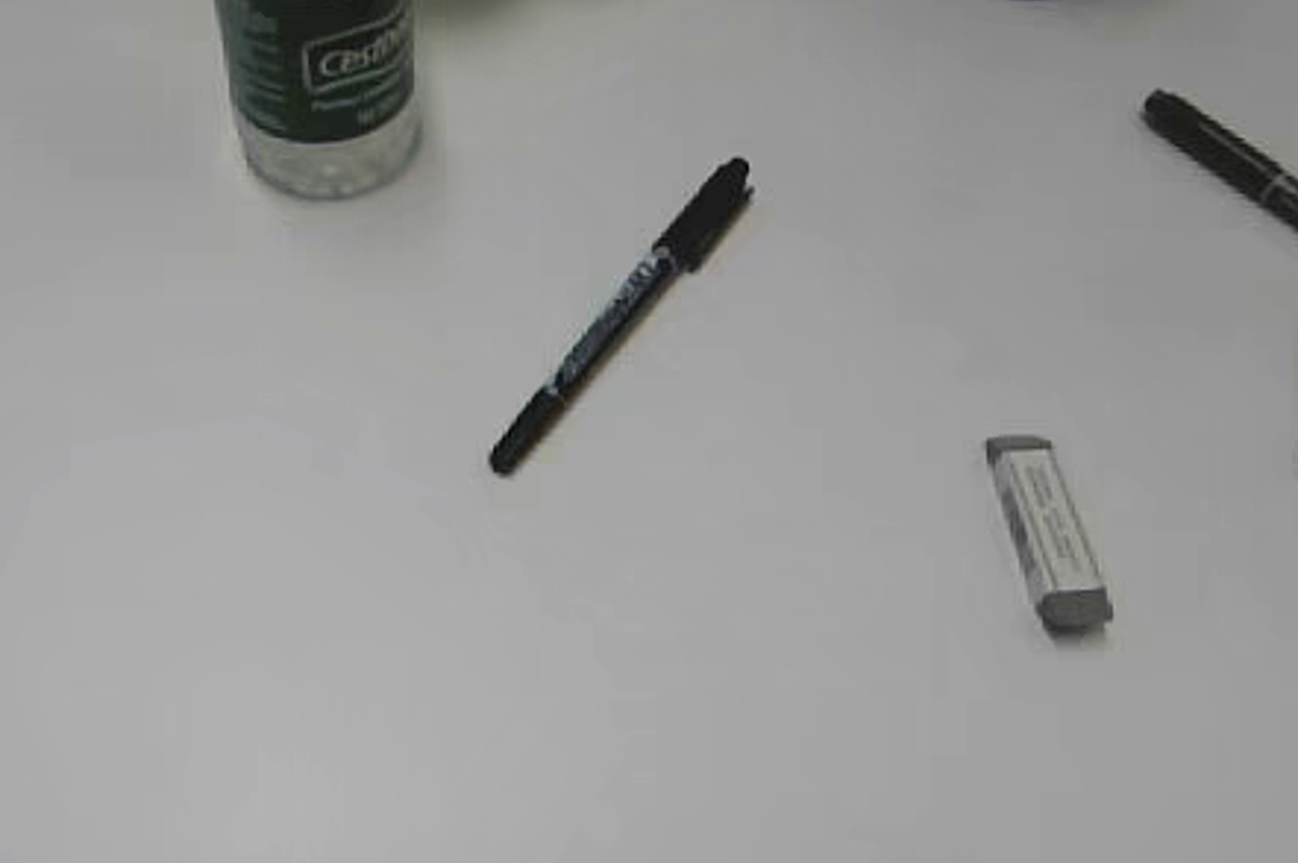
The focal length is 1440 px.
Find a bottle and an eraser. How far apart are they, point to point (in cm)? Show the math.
Bottle: at (318, 19), depth: about 40.9 cm
Eraser: at (1070, 594), depth: about 38.6 cm
Difference across the image: about 25.9 cm
Depth difference = 40.9 - 38.6 = 2.3 cm
Distance = sqrt(difference across the image^2 + depth difference^2) = sqrt(25.9^2 + 2.3^2) = 26.0 cm
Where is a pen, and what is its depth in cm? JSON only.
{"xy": [718, 204], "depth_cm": 45.7}
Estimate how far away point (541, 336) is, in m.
0.44
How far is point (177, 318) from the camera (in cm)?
44.5
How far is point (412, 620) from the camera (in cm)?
39.2
